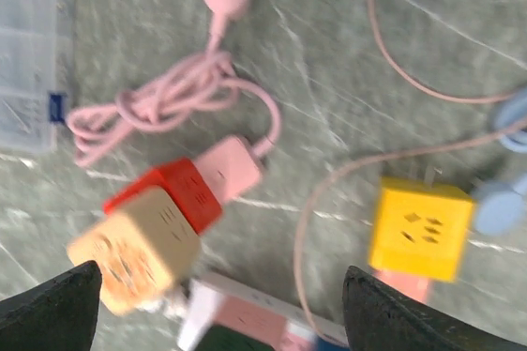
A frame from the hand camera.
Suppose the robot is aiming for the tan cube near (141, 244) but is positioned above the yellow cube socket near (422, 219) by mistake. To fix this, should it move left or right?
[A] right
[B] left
B
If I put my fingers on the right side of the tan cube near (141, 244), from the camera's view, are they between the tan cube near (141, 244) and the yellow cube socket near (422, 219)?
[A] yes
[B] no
A
